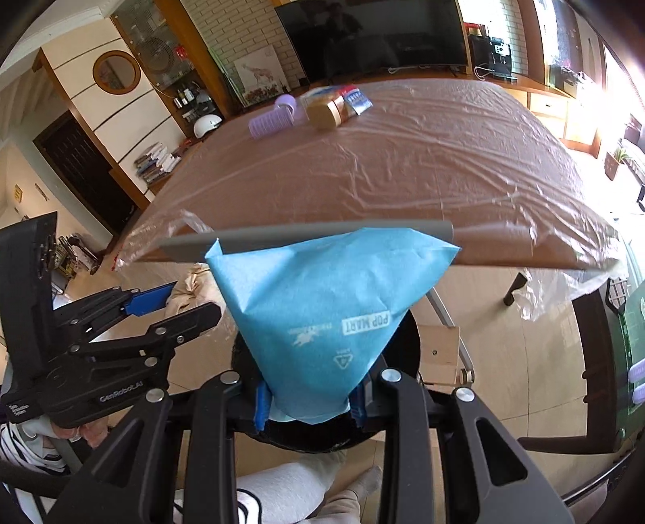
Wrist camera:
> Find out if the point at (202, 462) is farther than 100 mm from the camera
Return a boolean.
False
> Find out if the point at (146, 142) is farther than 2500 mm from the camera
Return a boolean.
False
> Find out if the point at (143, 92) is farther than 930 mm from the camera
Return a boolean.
True
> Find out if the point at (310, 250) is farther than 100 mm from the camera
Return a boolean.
False
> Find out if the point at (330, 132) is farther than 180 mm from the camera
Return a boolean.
True
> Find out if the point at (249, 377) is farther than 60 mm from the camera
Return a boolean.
True
